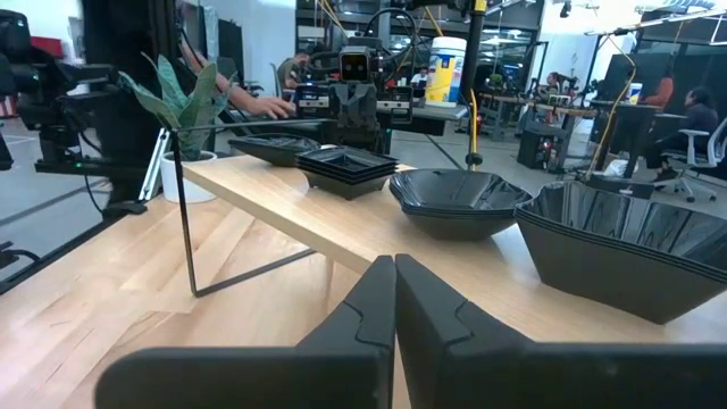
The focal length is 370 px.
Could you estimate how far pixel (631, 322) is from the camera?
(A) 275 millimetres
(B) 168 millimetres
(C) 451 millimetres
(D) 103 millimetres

B

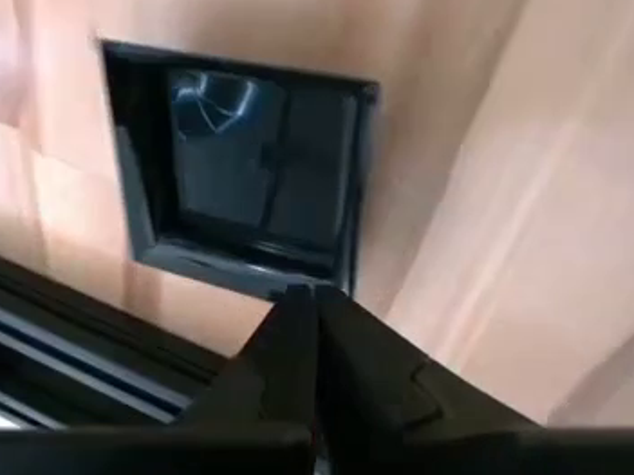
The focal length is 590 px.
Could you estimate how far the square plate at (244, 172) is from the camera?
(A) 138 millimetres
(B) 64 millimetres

A

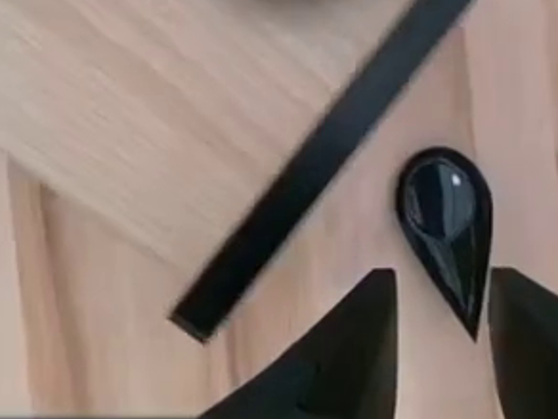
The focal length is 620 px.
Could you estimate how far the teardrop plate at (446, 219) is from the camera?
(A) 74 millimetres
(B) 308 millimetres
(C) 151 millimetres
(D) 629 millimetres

B

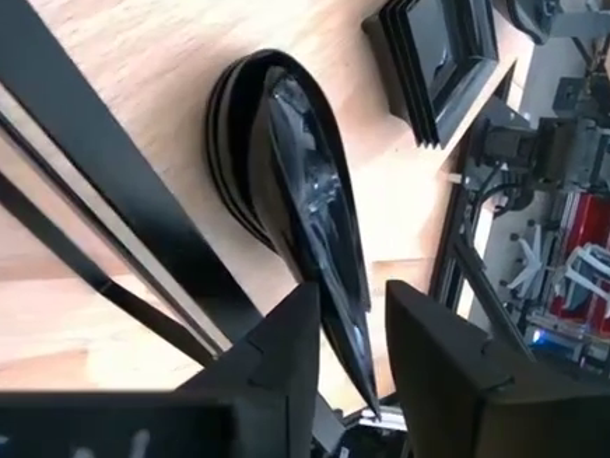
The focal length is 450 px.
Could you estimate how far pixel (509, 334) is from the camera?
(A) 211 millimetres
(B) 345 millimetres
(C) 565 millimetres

C

